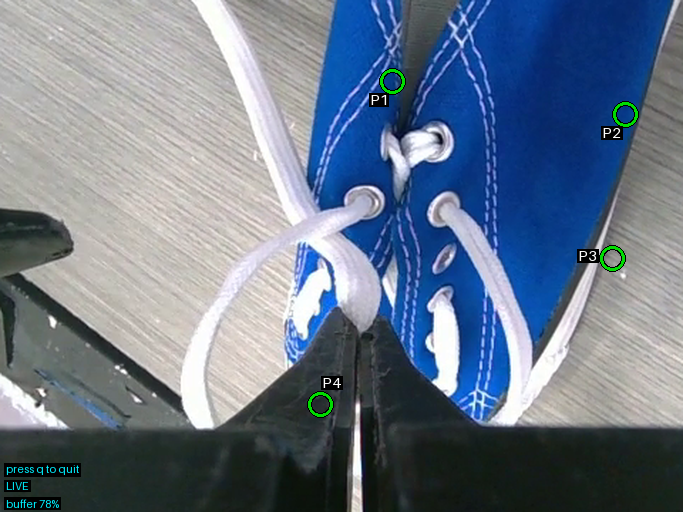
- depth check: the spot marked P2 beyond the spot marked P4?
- Yes.
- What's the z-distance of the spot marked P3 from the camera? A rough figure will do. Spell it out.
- Eighteen centimetres.
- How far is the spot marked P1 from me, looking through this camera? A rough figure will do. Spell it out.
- Thirteen centimetres.
